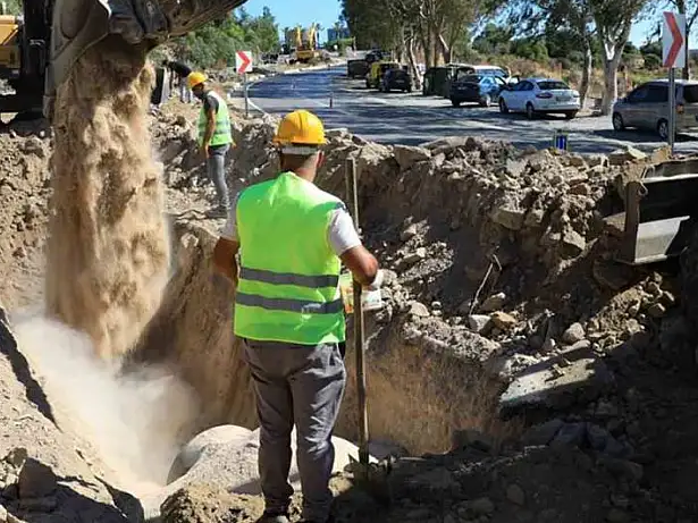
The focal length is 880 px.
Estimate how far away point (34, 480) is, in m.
4.625
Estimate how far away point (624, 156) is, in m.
7.996
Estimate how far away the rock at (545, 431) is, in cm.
466.4
